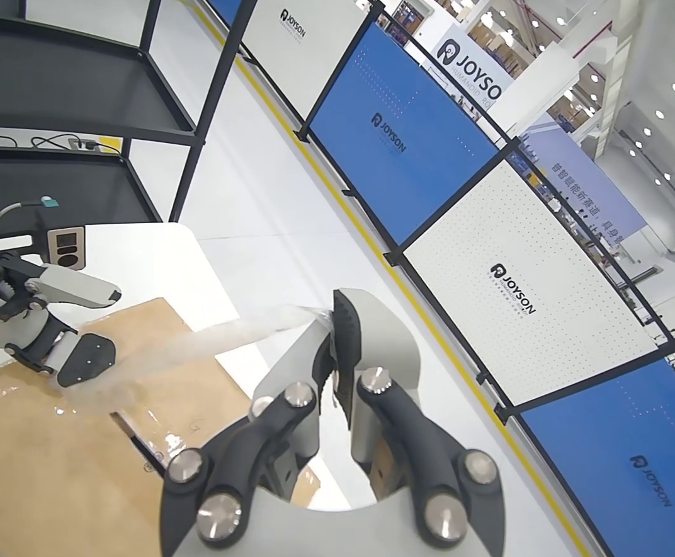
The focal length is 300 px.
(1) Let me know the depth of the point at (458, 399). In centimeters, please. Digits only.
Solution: 179.0
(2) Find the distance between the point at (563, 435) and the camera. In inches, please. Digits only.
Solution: 74.2
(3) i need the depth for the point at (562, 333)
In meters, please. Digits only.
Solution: 1.791
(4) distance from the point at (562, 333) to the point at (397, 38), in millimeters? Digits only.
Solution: 2248
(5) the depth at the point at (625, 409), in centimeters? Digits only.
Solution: 165.5
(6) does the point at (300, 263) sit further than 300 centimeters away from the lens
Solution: nope
